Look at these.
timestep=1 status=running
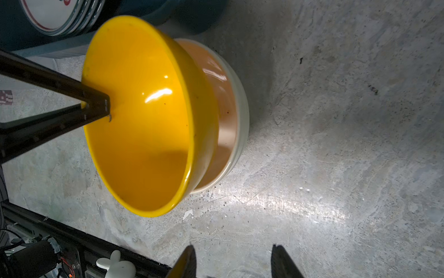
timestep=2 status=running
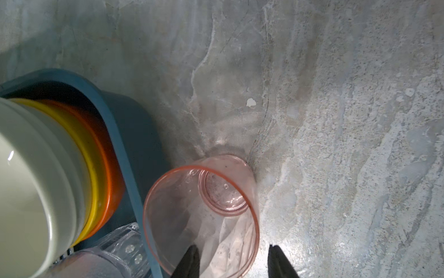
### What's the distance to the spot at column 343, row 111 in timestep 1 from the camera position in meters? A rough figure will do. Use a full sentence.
In camera coordinates, the spot at column 343, row 111 in timestep 1 has a depth of 0.15 metres.

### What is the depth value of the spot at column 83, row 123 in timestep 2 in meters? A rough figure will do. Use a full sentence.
Relative to the camera, the spot at column 83, row 123 in timestep 2 sits at a depth of 0.15 metres.

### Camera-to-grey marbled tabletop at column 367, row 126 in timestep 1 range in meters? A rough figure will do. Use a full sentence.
The picture puts the grey marbled tabletop at column 367, row 126 in timestep 1 at a depth of 0.15 metres.

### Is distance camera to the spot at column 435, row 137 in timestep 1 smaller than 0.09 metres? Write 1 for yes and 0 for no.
0

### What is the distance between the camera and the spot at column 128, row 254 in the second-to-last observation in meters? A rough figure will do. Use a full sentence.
The z-distance from the camera to the spot at column 128, row 254 in the second-to-last observation is 0.32 metres.

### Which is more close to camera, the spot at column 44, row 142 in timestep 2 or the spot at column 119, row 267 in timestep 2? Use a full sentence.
Of the two, the spot at column 44, row 142 in timestep 2 and the spot at column 119, row 267 in timestep 2, the one nearest the camera is the spot at column 44, row 142 in timestep 2.

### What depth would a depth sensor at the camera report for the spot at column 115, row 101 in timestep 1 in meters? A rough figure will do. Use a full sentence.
From the look of it, the spot at column 115, row 101 in timestep 1 is 0.16 metres from the camera.

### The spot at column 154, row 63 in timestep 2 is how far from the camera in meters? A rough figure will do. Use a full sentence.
The depth at the spot at column 154, row 63 in timestep 2 is 0.19 metres.

